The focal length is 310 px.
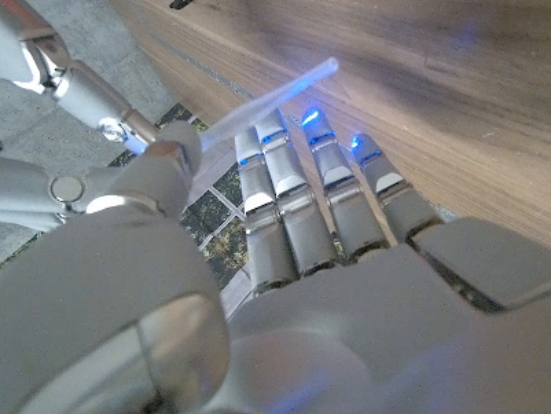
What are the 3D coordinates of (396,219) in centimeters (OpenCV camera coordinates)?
(4.3, 0.4, 10.5)

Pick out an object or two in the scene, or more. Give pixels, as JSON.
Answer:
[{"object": "pipette", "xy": [285, 87]}]

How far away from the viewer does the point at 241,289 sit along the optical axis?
60.3 cm

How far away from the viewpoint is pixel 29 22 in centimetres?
15.6

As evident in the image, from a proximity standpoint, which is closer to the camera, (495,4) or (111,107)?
(495,4)

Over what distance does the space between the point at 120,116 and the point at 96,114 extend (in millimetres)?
10

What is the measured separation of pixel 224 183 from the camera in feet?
2.540

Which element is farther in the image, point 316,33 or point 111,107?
point 316,33

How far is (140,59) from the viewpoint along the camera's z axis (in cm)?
91.8

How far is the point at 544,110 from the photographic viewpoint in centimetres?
14.1

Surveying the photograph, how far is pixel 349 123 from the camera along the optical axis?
29.7 cm

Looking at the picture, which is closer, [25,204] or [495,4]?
[495,4]

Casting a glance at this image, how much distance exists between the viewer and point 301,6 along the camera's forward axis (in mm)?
240

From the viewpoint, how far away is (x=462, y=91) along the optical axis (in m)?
0.173

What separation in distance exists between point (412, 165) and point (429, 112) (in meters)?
0.064

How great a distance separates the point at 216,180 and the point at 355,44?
23.83 inches

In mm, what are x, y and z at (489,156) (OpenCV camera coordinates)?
(141, -31, 186)

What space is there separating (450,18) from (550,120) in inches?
2.80
